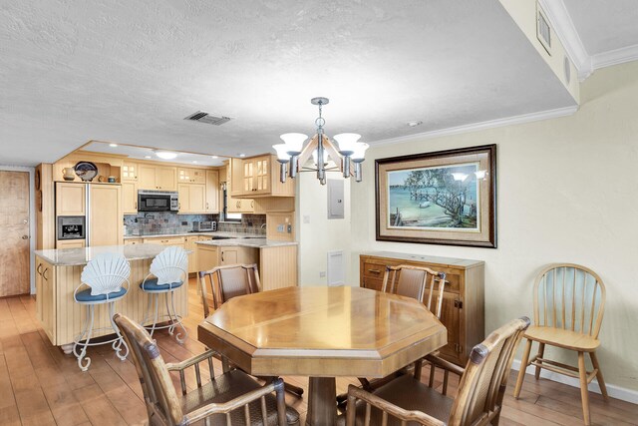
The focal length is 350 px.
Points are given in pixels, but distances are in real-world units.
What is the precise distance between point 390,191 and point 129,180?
4.89m

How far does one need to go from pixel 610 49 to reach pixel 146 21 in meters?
2.91

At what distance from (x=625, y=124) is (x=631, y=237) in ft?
2.64

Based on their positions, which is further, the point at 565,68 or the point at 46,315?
the point at 46,315

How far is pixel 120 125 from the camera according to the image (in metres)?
3.14

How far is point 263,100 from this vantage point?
245cm

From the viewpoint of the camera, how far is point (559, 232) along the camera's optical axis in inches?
110

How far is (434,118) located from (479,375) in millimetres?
2310

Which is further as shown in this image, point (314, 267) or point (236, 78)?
point (314, 267)

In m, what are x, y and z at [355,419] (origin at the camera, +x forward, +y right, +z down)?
(1.51, 0.16, 0.89)

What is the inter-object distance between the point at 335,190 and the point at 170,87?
3.71 m

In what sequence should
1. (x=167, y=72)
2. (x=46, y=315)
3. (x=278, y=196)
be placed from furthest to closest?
(x=278, y=196), (x=46, y=315), (x=167, y=72)

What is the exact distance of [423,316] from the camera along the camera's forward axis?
75.1 inches

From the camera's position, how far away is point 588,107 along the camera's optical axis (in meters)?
2.63

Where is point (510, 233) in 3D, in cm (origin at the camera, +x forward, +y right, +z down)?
(305, 168, 18)

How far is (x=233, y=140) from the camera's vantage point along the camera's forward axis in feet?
12.6

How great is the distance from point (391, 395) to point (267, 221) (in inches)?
175

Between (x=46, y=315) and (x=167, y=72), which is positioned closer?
(x=167, y=72)

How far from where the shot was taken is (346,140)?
2148 millimetres

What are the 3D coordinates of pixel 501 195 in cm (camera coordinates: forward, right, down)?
(310, 162, -16)

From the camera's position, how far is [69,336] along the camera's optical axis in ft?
11.0

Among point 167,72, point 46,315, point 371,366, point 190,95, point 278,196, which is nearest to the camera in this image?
point 371,366

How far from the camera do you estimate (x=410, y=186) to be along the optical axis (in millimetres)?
3727
